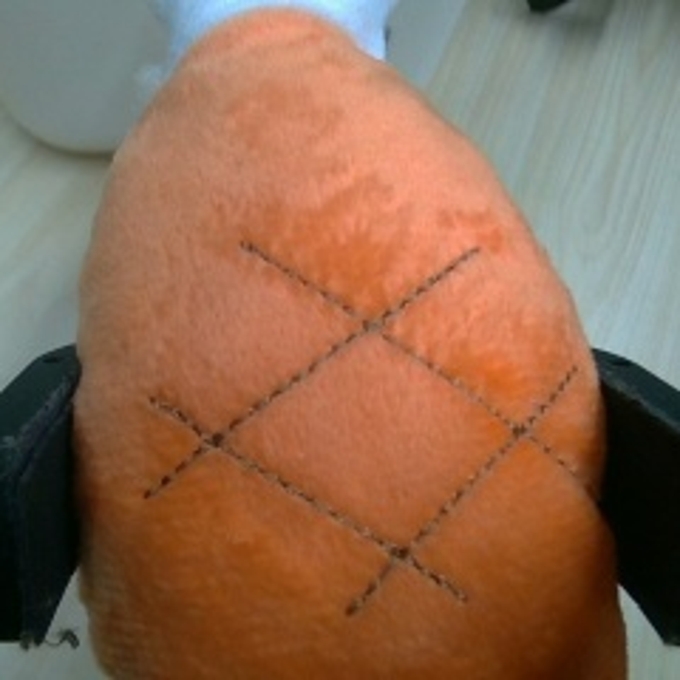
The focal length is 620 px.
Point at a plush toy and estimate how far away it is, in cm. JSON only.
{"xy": [341, 434], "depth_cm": 6.7}
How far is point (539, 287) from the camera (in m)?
0.074
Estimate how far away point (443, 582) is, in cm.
6.6
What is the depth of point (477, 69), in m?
0.281
